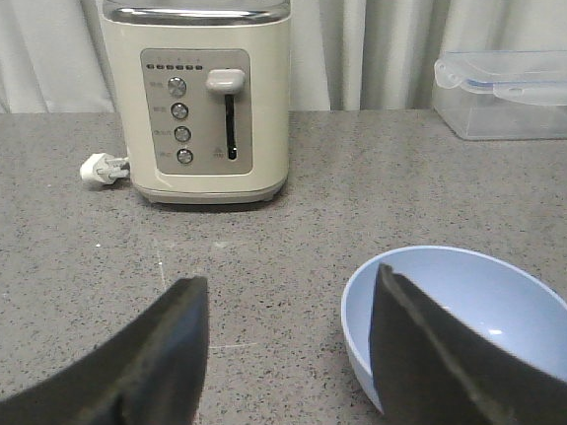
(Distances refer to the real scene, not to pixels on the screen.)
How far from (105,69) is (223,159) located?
313mm

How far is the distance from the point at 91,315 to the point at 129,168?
14.9 centimetres

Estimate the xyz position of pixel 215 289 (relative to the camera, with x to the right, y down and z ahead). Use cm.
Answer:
(-5.2, 5.8, 37.0)

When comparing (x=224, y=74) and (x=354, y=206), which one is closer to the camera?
(x=224, y=74)

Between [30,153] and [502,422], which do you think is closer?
[502,422]

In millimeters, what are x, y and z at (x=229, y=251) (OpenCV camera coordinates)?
(-46, 33, 408)

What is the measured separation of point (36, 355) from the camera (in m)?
0.320

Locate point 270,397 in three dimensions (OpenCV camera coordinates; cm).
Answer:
(-0.8, 11.0, 29.5)

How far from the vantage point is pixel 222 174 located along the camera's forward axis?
16.77 inches

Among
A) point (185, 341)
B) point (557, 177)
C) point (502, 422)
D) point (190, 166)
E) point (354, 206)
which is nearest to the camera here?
point (502, 422)

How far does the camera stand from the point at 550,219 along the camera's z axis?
1.473 feet

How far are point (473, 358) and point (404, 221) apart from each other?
378 mm

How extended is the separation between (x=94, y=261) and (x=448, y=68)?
0.458 metres

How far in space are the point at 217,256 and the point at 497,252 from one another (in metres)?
0.234

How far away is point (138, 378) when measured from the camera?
0.074 meters

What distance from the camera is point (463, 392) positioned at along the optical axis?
7.2 cm

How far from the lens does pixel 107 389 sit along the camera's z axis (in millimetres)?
70

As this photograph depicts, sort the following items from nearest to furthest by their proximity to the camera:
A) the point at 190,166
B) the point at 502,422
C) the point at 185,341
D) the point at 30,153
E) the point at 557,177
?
the point at 502,422, the point at 185,341, the point at 190,166, the point at 557,177, the point at 30,153

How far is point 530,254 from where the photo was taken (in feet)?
1.335

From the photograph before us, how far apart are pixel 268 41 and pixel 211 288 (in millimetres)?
194

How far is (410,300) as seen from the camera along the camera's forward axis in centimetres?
9.7

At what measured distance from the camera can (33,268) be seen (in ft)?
1.280

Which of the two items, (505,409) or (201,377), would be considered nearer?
(505,409)
